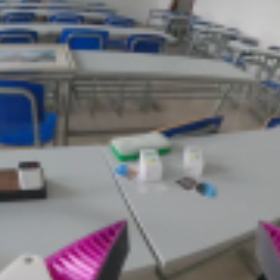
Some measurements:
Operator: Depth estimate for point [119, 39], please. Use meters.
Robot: 2.34 metres
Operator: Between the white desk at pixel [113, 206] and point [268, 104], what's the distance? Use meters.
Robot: 3.16 metres
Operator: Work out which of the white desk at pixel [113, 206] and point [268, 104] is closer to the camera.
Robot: the white desk at pixel [113, 206]
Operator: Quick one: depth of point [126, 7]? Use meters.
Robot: 6.81 metres
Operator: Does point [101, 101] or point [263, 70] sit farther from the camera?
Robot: point [263, 70]
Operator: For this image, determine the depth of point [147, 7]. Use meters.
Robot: 7.10 metres
